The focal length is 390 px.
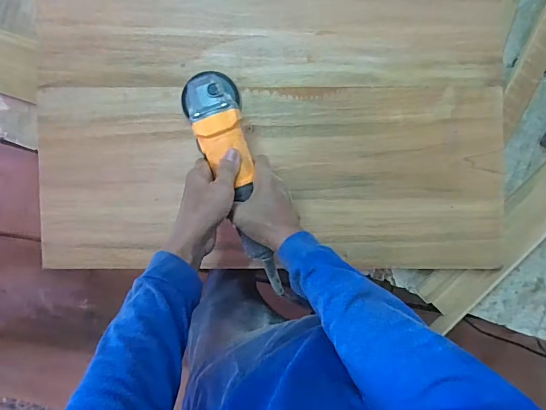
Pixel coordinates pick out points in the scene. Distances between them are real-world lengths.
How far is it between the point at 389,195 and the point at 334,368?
0.299 m

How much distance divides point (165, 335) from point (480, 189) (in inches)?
20.17

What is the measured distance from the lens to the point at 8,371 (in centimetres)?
154.7

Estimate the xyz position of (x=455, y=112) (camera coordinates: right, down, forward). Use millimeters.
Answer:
(288, -146, 600)

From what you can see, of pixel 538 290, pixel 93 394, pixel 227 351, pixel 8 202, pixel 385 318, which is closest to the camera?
pixel 93 394

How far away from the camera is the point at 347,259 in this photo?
0.616 metres

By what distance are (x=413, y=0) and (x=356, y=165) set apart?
0.270 m

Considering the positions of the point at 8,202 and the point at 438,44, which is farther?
the point at 8,202

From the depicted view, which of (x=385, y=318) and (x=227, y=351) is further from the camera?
(x=227, y=351)

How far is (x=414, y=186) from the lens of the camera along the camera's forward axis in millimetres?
612

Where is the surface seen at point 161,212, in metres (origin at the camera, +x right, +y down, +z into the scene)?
(-0.178, 0.010, 0.620)

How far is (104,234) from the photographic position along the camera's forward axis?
2.029 feet

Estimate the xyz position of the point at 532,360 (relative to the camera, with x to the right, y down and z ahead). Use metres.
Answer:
(0.917, 0.544, 1.403)

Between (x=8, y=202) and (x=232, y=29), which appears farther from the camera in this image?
(x=8, y=202)

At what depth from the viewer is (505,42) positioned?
0.628m

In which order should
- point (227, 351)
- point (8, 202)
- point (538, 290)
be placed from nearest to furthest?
point (227, 351)
point (538, 290)
point (8, 202)

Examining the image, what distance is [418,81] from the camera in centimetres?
58.7

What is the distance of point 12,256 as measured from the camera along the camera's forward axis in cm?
142.6

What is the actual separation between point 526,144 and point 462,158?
133 mm

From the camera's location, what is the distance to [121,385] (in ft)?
1.121

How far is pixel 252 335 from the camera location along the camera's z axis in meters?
0.582

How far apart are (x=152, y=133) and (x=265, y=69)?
203 mm

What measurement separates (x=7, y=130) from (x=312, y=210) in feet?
1.724
